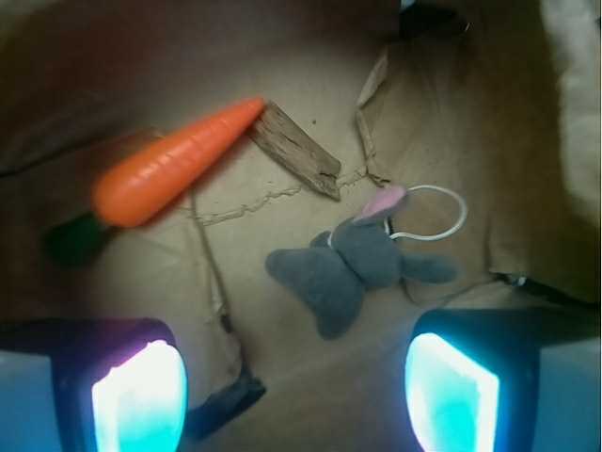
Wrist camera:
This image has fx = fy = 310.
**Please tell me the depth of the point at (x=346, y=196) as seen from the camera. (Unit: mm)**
189 mm.

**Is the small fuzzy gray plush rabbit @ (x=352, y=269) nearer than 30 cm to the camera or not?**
Yes.

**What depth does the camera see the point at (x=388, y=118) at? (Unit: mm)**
180 mm.

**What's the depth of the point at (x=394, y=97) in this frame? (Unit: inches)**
7.0 in.

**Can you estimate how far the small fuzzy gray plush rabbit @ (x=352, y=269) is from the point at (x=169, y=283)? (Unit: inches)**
4.2 in.

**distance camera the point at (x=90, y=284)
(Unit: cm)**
17.6 cm.

